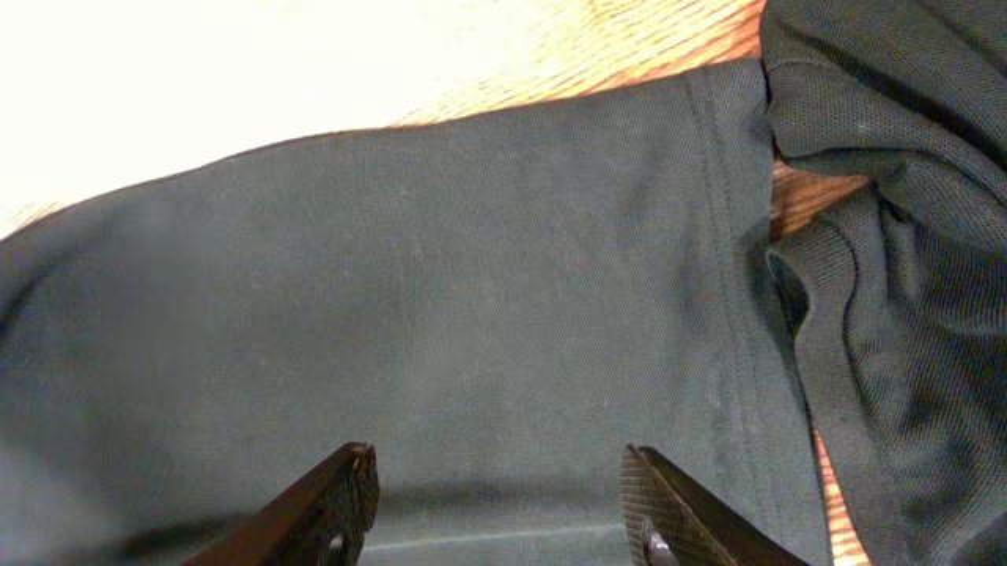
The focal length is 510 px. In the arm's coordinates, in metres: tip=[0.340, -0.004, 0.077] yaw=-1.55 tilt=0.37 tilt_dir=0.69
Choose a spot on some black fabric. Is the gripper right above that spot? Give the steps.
Black fabric: pixel (886, 69)
Going straight down, the gripper lands at: (558, 346)
Error right in the image ≈ 0.089 m
Error up in the image ≈ 0.086 m
Image right, in the arm's axes = (cos(yaw), sin(yaw)) = (cos(-1.55), sin(-1.55)) = (0.021, -1.000)
Image up, in the arm's axes = (-sin(yaw), cos(yaw)) = (1.000, 0.021)
Move = error right · image right + error up · image up = 0.089 · (0.021, -1.000) + 0.086 · (1.000, 0.021) = (0.088, -0.087) m
New position = tip + move = (0.340, -0.004) + (0.088, -0.087) = (0.428, -0.091) m
Length of the move = √(0.088² + (-0.087)²) = 0.124 m
Lined up (within 0.02 m)? 0.124 ≥ 0.02, so no
